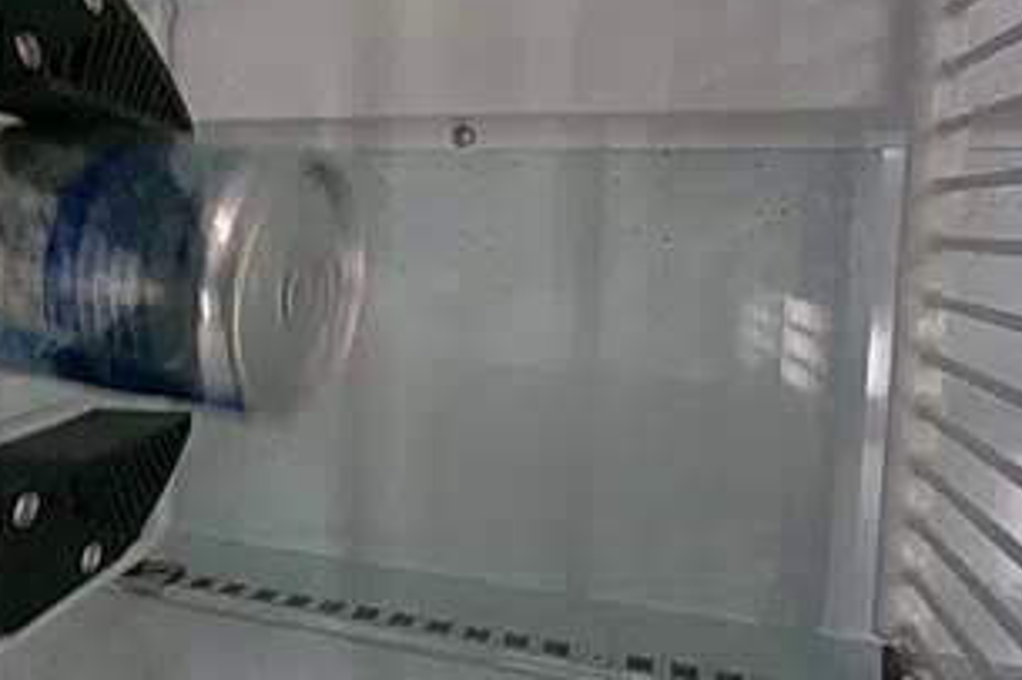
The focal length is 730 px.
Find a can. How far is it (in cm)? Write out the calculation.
Location: (125, 259)
Endpoints: (70, 377), (108, 128)
Size in the image = sqrt((108 - 70)**2 + (377 - 128)**2) = 252 px
True size ~ 4.9 cm
Depth = focal length * true size / size in the image = 730 * 4.9 / 252 = 14.2 cm
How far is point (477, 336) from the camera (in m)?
0.291
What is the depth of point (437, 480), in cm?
30.2
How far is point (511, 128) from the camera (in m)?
0.273
